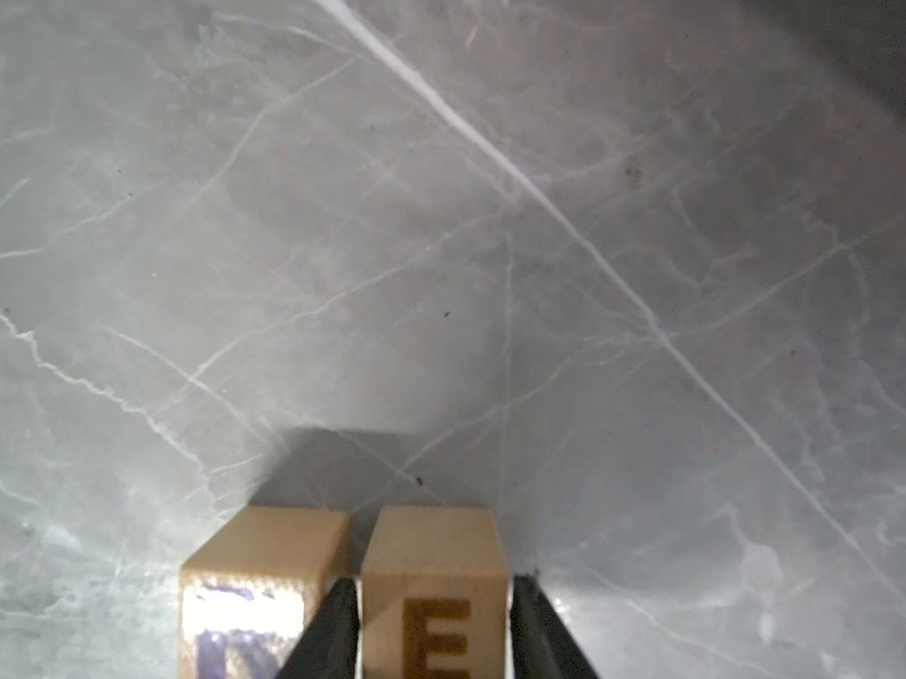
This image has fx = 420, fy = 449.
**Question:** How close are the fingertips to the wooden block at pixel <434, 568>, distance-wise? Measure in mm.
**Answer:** 16 mm

